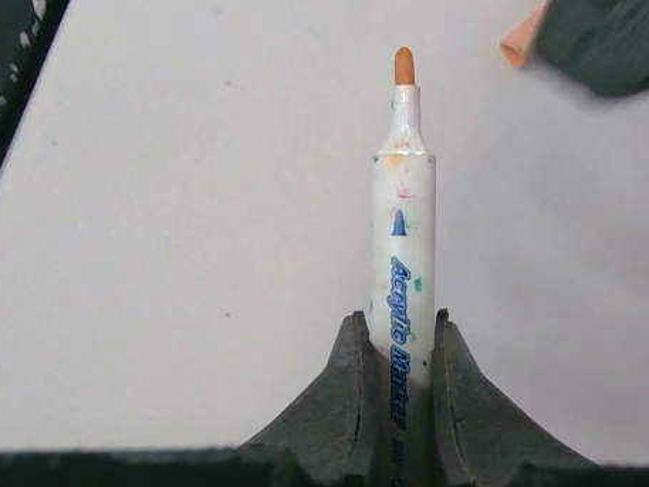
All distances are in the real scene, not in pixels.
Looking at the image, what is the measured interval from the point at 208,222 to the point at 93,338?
5.5 cm

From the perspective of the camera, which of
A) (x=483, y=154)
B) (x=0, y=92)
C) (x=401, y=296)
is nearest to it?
(x=401, y=296)

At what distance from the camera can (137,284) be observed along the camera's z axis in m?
0.222

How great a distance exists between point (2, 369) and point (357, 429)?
0.173 m

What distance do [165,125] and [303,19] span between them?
59 mm

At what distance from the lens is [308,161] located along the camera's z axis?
0.227 meters

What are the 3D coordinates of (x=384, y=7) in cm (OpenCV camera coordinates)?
(2.2, -8.5, 22.3)

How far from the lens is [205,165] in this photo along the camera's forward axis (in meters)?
0.219

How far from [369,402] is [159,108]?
150 millimetres

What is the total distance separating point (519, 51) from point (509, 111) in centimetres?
2.4

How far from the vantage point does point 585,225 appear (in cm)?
26.1

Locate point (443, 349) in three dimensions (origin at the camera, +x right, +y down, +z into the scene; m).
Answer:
(0.023, 0.021, 0.116)

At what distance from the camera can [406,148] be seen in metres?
0.115

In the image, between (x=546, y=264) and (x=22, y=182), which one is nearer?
(x=22, y=182)

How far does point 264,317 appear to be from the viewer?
235 millimetres

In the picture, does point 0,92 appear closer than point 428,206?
No

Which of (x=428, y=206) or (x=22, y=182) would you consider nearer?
(x=428, y=206)

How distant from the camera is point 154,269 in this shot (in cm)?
22.2

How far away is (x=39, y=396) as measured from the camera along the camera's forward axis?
221mm

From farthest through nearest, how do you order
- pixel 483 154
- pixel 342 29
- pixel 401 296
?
pixel 483 154
pixel 342 29
pixel 401 296

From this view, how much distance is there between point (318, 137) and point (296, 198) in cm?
2.4

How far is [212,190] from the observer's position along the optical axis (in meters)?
0.222

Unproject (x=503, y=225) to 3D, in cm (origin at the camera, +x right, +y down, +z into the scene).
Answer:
(7.6, -0.8, 25.1)
